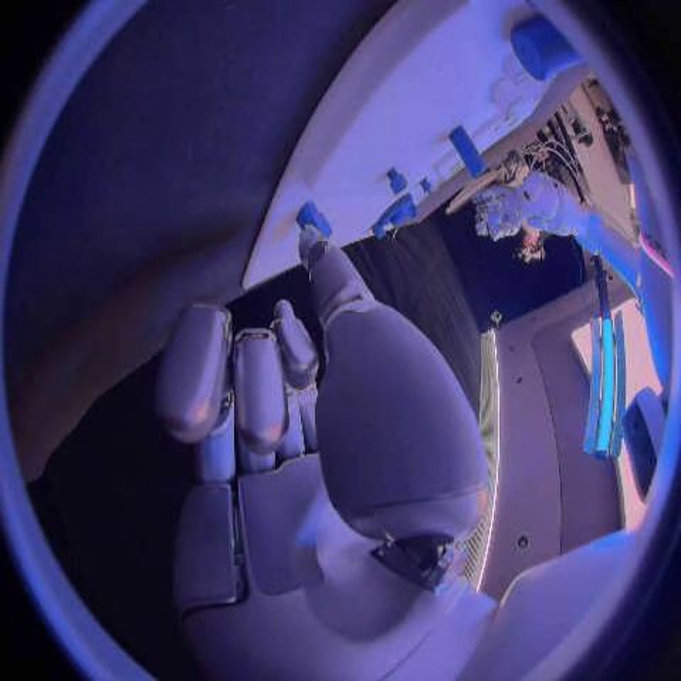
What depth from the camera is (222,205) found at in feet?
0.26

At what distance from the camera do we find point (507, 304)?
216.3 centimetres

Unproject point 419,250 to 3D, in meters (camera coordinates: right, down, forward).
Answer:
(0.732, -0.630, 1.522)

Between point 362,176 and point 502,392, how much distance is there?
2.40m

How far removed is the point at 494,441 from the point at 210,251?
2008 millimetres

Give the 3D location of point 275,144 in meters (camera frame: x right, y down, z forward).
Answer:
(-0.028, -0.074, 0.069)

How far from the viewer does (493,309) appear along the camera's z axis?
7.564ft

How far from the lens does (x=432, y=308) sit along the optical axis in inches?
52.00

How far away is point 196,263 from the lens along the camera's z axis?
99mm

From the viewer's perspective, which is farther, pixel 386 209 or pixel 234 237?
pixel 386 209

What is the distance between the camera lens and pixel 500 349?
2043 millimetres

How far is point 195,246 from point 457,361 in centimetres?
174.1

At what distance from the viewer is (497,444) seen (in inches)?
47.52

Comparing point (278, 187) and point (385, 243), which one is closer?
point (278, 187)

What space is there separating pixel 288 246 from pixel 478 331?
3141mm

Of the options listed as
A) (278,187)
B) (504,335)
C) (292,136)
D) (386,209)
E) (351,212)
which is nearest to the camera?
(292,136)

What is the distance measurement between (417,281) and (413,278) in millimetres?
68

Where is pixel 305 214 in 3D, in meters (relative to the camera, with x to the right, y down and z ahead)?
(-0.022, -0.071, 0.123)

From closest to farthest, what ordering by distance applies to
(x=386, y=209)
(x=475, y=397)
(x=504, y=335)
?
1. (x=386, y=209)
2. (x=475, y=397)
3. (x=504, y=335)

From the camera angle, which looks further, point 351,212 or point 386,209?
point 386,209

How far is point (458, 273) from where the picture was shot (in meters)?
2.40

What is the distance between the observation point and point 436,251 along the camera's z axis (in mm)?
1915

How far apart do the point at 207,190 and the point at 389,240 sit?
1.26 metres
